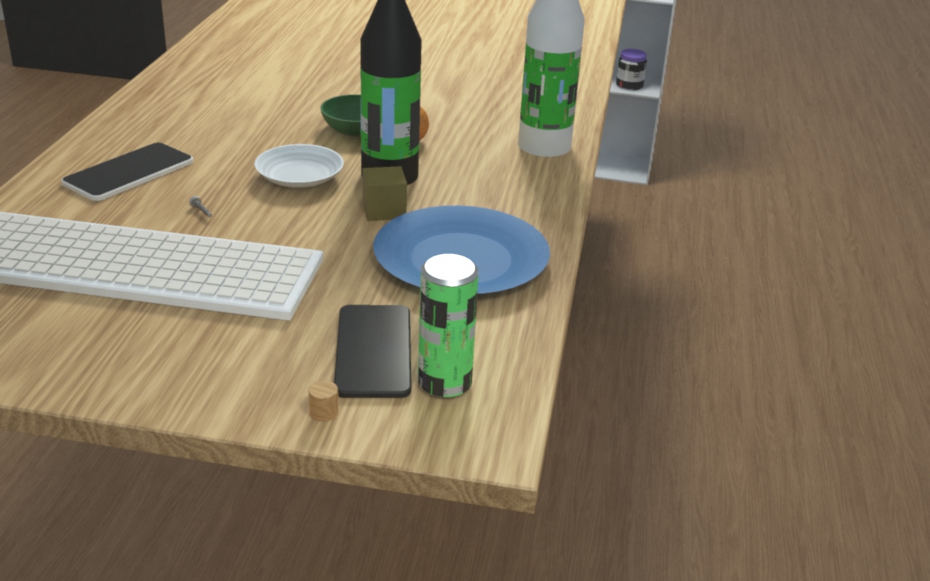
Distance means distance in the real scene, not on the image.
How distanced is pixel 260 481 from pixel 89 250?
89.7cm

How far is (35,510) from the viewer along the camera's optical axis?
6.325 feet

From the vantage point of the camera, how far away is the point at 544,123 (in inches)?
58.78

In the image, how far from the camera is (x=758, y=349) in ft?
8.06

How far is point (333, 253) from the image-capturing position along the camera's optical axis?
49.87 inches

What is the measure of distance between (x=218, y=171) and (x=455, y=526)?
829mm

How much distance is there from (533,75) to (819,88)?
269.2cm

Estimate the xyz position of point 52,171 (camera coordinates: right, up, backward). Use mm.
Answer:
(-535, 155, -1413)

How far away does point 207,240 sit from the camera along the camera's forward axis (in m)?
1.25

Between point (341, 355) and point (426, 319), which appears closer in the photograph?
point (426, 319)

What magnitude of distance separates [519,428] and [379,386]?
5.56 inches

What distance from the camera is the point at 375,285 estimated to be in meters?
1.21

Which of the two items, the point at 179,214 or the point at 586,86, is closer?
the point at 179,214

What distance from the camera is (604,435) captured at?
217.6cm

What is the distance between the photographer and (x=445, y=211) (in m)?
1.33

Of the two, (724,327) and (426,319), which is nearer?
(426,319)

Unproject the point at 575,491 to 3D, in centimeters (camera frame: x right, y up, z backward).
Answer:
(20.6, -37.5, -203.4)
